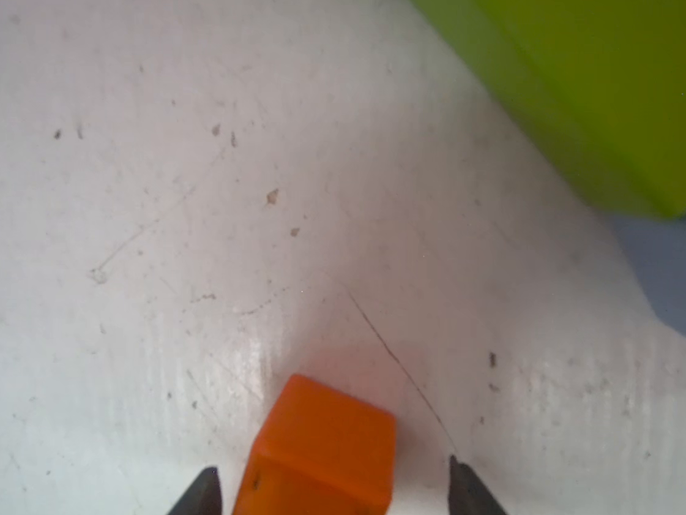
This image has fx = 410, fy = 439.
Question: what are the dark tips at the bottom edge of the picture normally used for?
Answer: they look like gripper fingertips, which are used for grasping and holding things.

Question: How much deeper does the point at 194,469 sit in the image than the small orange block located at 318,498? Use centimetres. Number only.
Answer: 4.4

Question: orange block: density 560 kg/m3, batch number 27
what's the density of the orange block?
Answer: the orange block's density is 560 kg/m3.

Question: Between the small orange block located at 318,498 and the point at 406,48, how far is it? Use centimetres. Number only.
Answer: 9.0

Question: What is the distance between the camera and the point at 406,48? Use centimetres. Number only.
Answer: 9.2

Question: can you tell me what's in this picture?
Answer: an orange block sits between two dark gripper tips on a scuffed whitish surface, with a green object and a bluish-grey one at the upper right.

